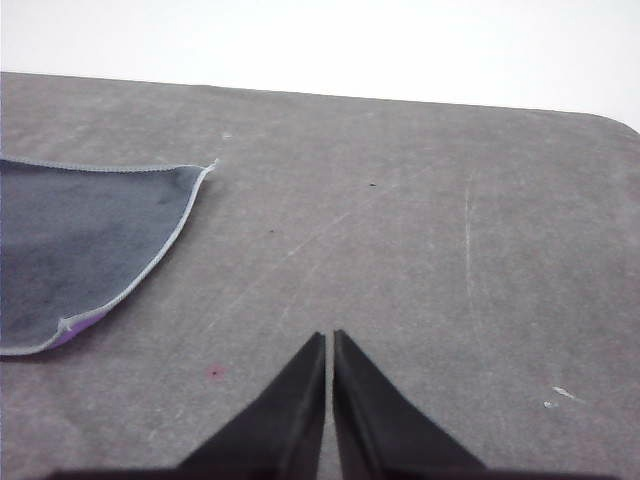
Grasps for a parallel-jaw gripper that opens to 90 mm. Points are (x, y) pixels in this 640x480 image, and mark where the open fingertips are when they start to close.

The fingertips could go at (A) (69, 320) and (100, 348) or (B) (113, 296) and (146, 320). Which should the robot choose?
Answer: A

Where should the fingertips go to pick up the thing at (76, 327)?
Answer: [[56, 315], [109, 354]]

